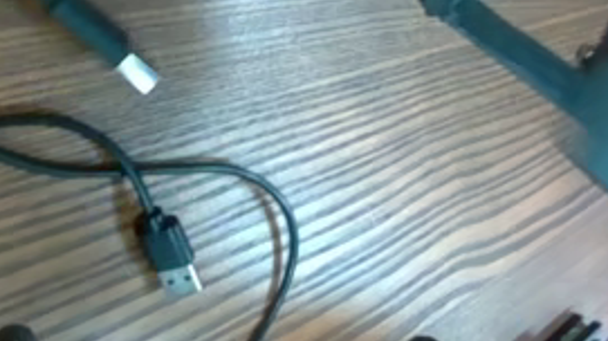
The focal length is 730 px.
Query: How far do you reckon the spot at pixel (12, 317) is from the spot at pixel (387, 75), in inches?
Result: ~7.1 inches.
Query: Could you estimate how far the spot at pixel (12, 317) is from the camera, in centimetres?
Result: ~20.9 centimetres.
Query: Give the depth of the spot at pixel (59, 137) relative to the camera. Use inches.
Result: ~8.1 inches.
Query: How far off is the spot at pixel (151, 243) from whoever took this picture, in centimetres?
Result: ~23.3 centimetres.
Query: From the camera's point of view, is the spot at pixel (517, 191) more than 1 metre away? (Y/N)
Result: N.
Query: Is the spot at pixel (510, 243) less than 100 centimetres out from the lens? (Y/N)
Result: Y.
